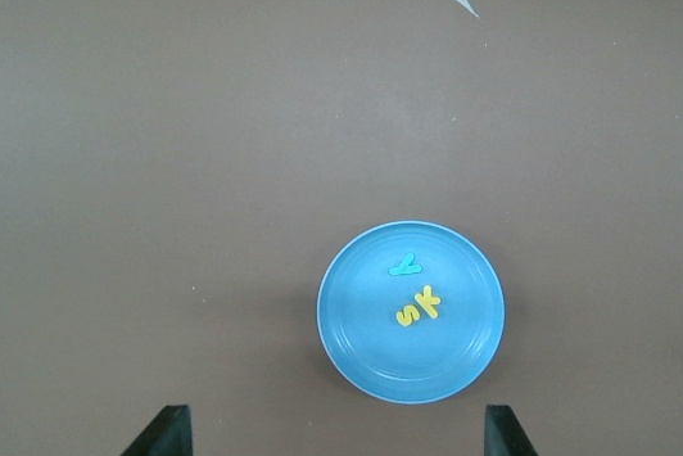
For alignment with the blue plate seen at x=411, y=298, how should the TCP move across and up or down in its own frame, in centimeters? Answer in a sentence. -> It's 5 cm right and 5 cm down in the gripper's frame.
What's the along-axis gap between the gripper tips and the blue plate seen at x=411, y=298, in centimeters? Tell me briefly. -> Looks like 38 cm.
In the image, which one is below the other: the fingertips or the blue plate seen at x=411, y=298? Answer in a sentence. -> In the image, the fingertips are below the blue plate seen at x=411, y=298.
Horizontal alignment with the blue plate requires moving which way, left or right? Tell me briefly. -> Right, as far as I can tell.
